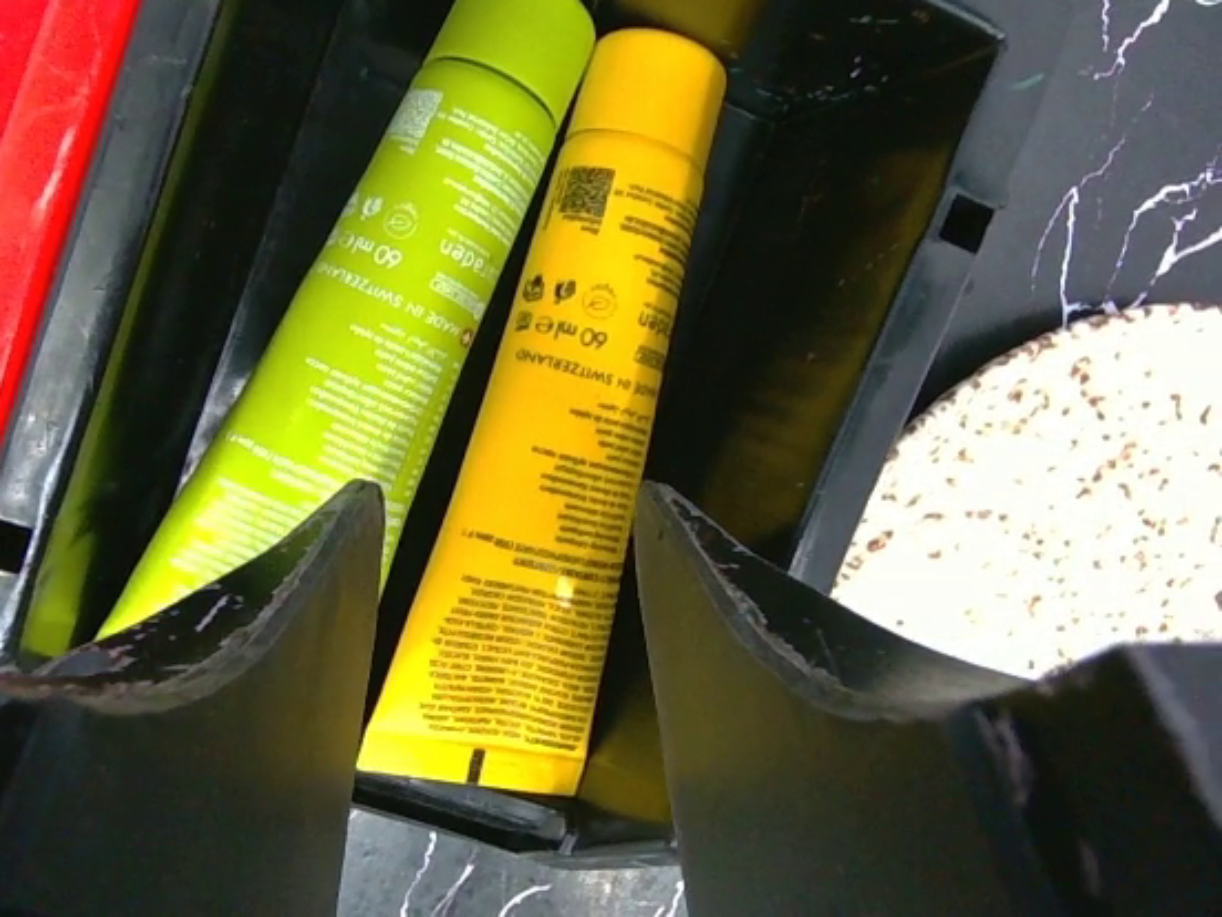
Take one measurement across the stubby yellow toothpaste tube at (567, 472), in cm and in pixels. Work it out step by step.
Physical span ≈ 14.8 cm
Edges: (465, 780), (707, 52)
Span in the image = √((707 - 465)² + (780 - 52)²) = 767 px
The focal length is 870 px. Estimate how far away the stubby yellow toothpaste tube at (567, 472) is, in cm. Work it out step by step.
Distance from the camera = focal length × physical span / span in the image = 870 × 14.8 / 767 = 16.8 cm
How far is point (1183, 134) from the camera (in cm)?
21.1
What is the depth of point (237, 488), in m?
0.154
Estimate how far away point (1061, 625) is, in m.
0.221
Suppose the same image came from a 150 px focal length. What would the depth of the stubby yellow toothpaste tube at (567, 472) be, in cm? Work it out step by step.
Distance from the camera = focal length × physical span / span in the image = 150 × 14.8 / 767 = 2.9 cm
